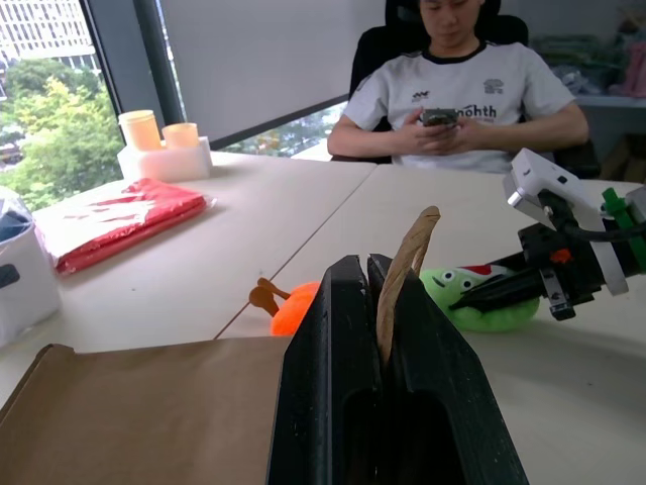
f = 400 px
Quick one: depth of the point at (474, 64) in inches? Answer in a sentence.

The point at (474, 64) lies at roughly 37.0 inches from the camera.

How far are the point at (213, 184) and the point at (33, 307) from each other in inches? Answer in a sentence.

A string stretched from the point at (213, 184) to the point at (33, 307) would measure 15.1 inches.

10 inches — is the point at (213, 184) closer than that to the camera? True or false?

false

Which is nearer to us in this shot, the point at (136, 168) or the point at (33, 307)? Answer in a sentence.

Out of the point at (136, 168) and the point at (33, 307), closest to the camera is the point at (33, 307).

